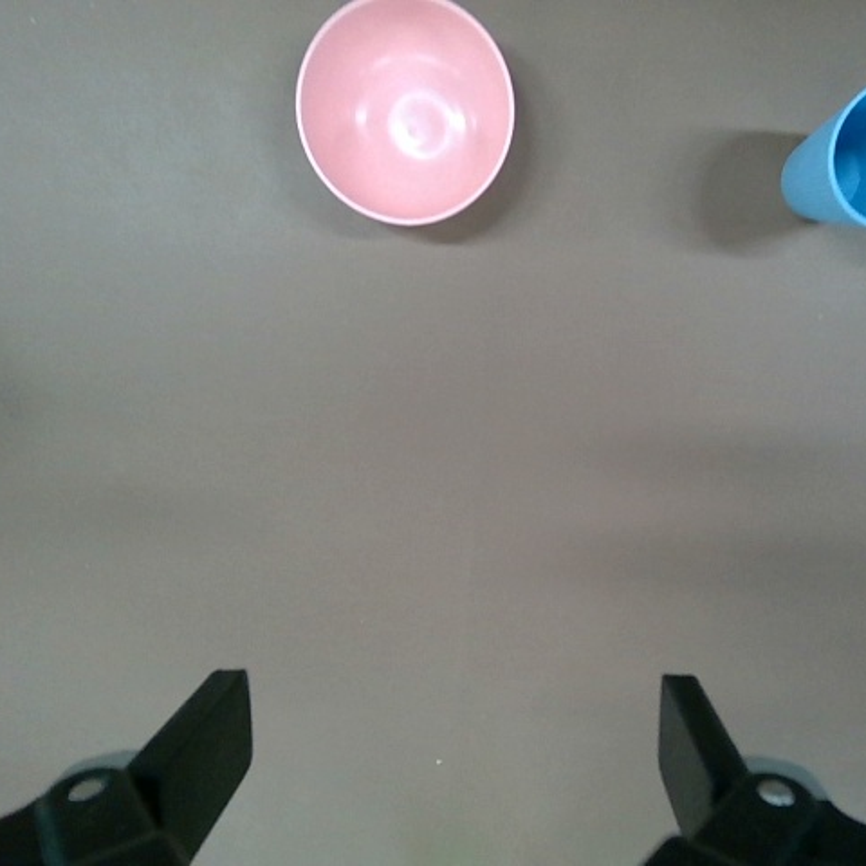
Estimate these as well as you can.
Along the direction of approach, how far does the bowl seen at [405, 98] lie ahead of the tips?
Approx. 33.2 centimetres.
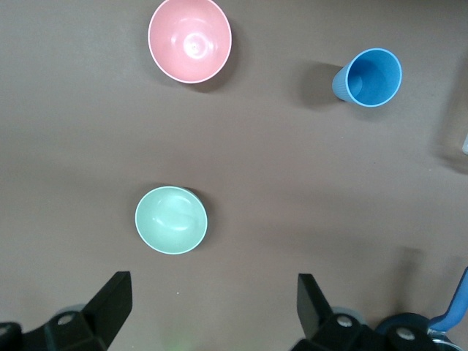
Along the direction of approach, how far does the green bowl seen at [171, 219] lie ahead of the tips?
Approx. 40.8 centimetres.
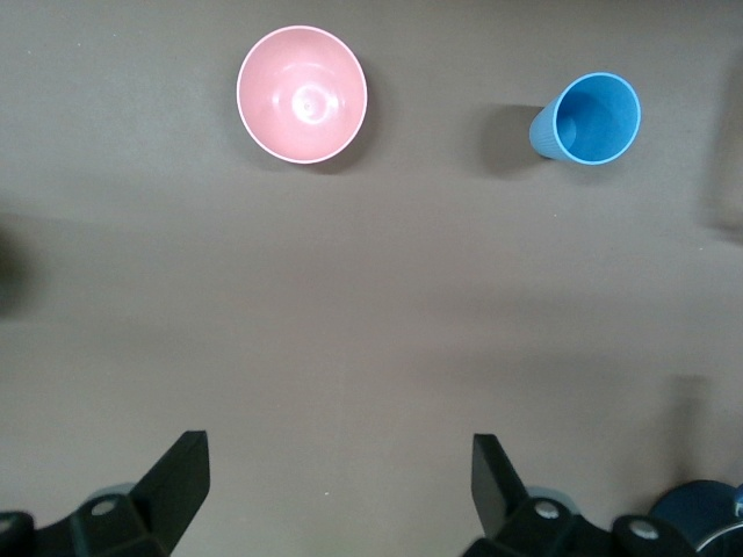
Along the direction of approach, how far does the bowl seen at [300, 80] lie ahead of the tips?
Approx. 36.3 centimetres.
